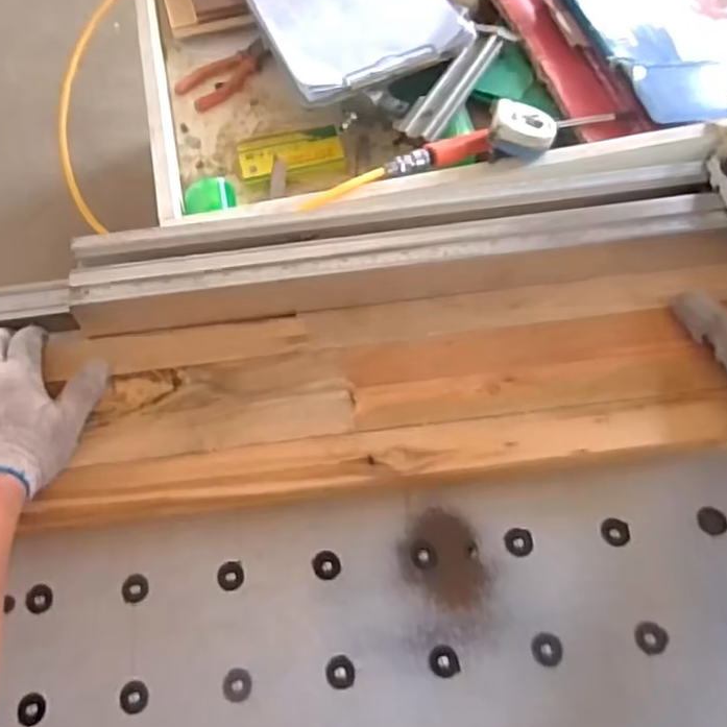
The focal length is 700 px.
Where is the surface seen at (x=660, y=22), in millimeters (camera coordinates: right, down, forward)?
(368, -433, 893)

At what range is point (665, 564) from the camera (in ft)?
1.933

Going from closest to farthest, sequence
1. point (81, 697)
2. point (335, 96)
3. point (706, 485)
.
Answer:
point (81, 697) → point (706, 485) → point (335, 96)

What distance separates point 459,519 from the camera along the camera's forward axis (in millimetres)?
592

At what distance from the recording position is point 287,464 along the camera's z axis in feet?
1.895

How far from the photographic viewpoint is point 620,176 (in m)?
0.622

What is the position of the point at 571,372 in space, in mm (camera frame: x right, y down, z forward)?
(166, 3, 606)

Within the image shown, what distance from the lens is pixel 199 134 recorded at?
0.846 m

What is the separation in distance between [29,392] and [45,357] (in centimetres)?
5.8

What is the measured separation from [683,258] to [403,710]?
44.0 cm

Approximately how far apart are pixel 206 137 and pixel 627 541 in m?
0.632

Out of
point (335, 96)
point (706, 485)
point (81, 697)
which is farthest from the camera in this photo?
point (335, 96)

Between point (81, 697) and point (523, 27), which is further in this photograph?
point (523, 27)

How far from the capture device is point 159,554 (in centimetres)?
56.5

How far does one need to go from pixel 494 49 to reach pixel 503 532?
551 millimetres

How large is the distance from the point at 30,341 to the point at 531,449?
421mm

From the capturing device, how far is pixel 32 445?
20.24 inches

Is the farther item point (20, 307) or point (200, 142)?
point (200, 142)

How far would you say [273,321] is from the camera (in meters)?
0.621

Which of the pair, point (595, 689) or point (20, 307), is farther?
point (20, 307)

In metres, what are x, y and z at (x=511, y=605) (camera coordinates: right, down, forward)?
(0.107, 0.178, 0.571)

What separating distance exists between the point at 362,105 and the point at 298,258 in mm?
297

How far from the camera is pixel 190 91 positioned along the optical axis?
87.4 centimetres
